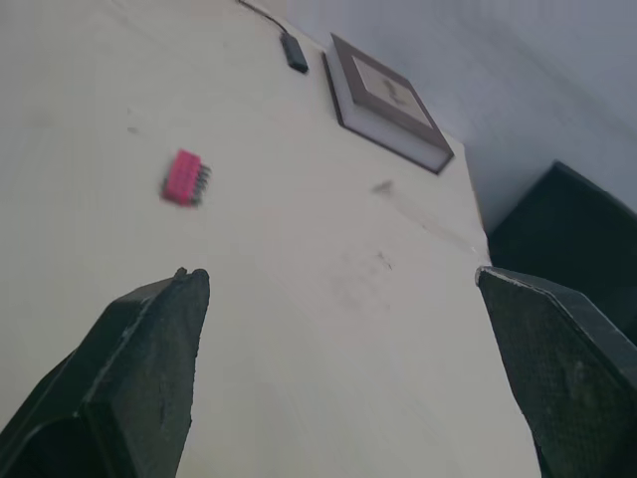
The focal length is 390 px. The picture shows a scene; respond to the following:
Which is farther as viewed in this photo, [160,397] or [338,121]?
[338,121]

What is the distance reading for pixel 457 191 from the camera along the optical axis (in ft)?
1.697

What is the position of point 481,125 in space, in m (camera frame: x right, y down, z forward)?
(0.305, -0.216, 0.744)

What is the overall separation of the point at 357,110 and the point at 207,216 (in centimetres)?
28.8

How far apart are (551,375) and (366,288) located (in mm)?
207

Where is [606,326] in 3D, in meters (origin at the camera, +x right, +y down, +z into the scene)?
(0.047, 0.014, 0.064)

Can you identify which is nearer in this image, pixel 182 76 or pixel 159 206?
pixel 159 206

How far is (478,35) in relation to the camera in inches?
26.07

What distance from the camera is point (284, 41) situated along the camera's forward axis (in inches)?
22.28

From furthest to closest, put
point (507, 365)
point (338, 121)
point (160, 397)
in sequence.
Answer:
point (338, 121) → point (507, 365) → point (160, 397)

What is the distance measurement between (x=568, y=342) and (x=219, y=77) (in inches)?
15.73

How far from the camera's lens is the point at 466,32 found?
66.3cm

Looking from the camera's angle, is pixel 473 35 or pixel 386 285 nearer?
pixel 386 285

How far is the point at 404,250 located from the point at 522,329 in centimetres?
26.1

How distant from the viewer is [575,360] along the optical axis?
6.5 cm

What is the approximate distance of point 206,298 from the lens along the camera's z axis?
0.102 metres

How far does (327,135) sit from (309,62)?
0.673 feet

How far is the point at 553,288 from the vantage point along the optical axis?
7.4 cm

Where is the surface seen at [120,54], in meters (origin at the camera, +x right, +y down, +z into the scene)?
(-0.169, -0.156, 0.329)

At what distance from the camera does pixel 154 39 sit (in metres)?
0.378

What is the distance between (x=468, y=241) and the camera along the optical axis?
0.424 m

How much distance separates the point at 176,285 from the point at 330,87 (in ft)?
1.687

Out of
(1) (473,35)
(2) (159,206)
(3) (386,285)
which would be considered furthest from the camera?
(1) (473,35)
